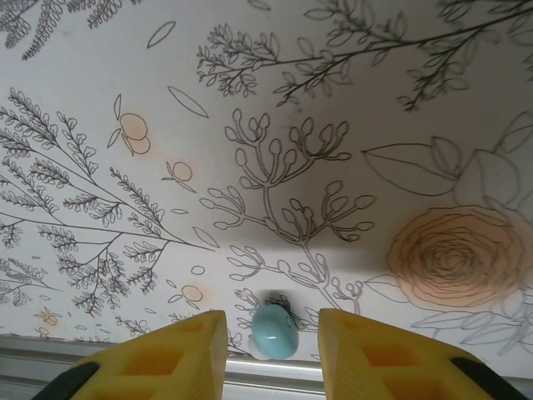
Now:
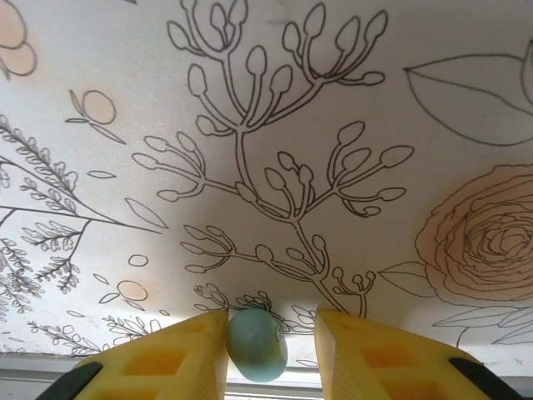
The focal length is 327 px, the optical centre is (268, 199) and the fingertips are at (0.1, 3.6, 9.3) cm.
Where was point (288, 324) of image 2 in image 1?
[303, 322]
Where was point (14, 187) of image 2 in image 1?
[124, 219]
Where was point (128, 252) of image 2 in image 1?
[191, 264]
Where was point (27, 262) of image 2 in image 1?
[123, 270]
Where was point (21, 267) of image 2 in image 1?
[118, 274]
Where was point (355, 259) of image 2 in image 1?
[346, 272]
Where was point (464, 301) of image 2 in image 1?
[430, 306]
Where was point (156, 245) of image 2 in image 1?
[210, 259]
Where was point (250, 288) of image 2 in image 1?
[274, 293]
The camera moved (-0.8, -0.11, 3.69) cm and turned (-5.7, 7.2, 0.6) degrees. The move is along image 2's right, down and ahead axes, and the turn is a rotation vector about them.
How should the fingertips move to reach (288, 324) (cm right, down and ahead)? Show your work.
Match in image 1: (303, 322)
Lens distortion: small
Without the rotation = (303, 322) rotated by (5.7, -7.2, -0.6) degrees = (262, 285)
Disparity in y = 285 - 324 = -39 px
Pixels from centre = 285 - 199 = 86 px
Depth = (focal length * move down - pixels from centre * move ahead) / disparity = (327 * (-0.11) - 86 * 3.69) / (-39) = (-35.97 - 317.34) / (-39) = -353.31 / (-39) = 9.1 cm
Right of the camera = (x - centre x) * depth / focal length = (288 - 268) * 9.1 / 327 = 0.6 cm
Down from the camera = (y - centre y) * depth / focal length = (324 - 199) * 9.1 / 327 = 3.5 cm
Offset = (right, down, depth) - fingertips = (0.6, 3.5, 9.1) - (0.1, 3.6, 9.3) = (0.5, -0.1, -0.2) cm
Between the fingers? yes
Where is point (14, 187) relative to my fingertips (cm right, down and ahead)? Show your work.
Match in image 1: (124, 219)
Lens distortion: small
Without the rotation = (124, 219) rotated by (5.7, -7.2, -0.6) degrees = (72, 188)
Disparity in x = 72 - 14 = 58 px
Pixels from centre = 72 - 268 = -196 px
Depth = (focal length * move right - pixels from centre * move ahead) / disparity = (327 * (-0.8) - (-196) * 3.69) / 58 = (-261.6 - (-723.24)) / 58 = 461.64 / 58 = 8.0 cm
Right of the camera = (x - centre x) * depth / focal length = (14 - 268) * 8.0 / 327 = -6.2 cm
Down from the camera = (y - centre y) * depth / focal length = (187 - 199) * 8.0 / 327 = -0.3 cm
Offset = (right, down, depth) - fingertips = (-6.2, -0.3, 8.0) - (0.1, 3.6, 9.3) = (-6.3, -3.9, -1.3) cm
Between the fingers? no
